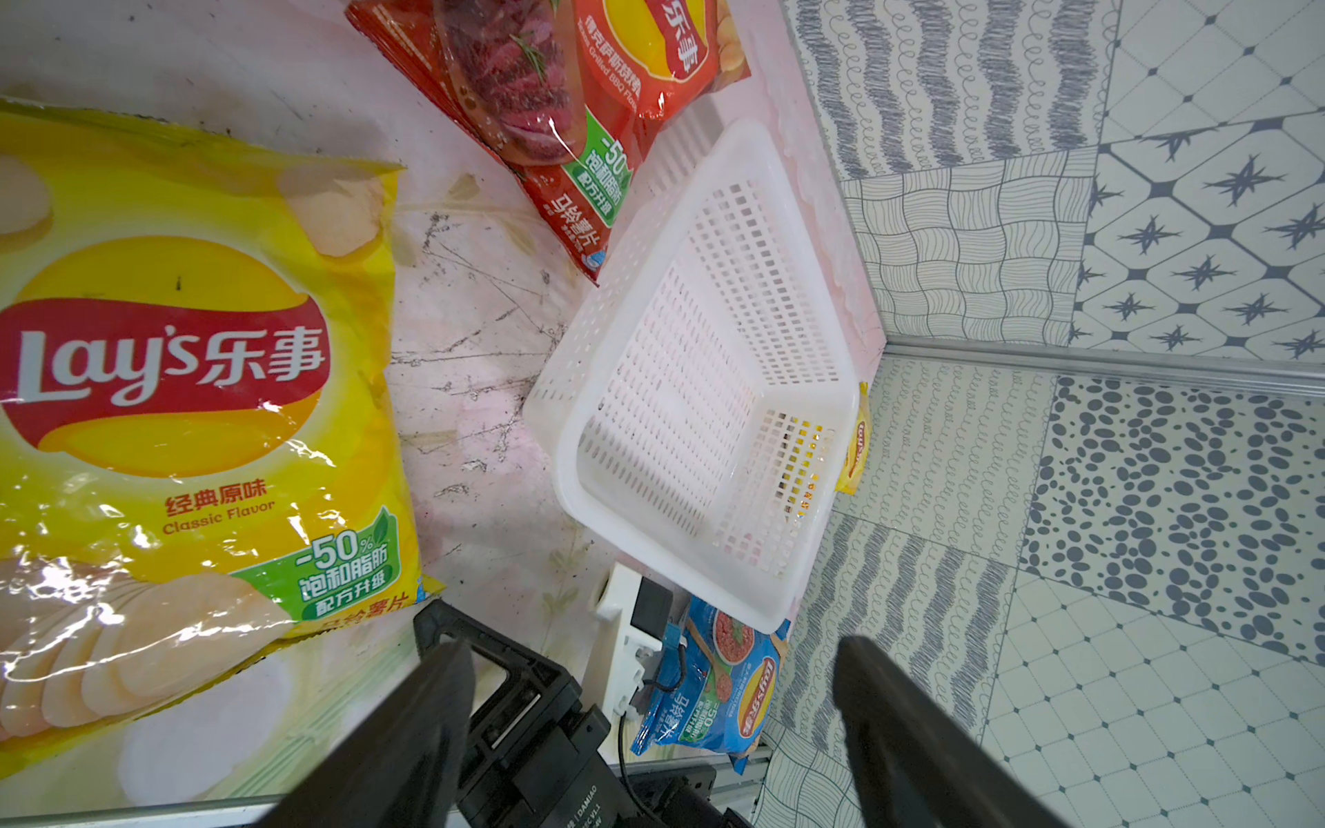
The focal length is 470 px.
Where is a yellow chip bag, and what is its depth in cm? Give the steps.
Position in the image: (209, 519)
Opposite edges: (211, 134), (211, 681)
Size in the image = 681 - 134 = 547 px
Physical size ~ 19.0 cm
Depth = focal length * physical size / size in the image = 470 * 19.0 / 547 = 16.3 cm
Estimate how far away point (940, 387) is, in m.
0.876
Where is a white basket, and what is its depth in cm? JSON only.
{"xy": [692, 403], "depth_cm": 46.3}
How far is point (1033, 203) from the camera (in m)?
0.580
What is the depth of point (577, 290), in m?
0.346
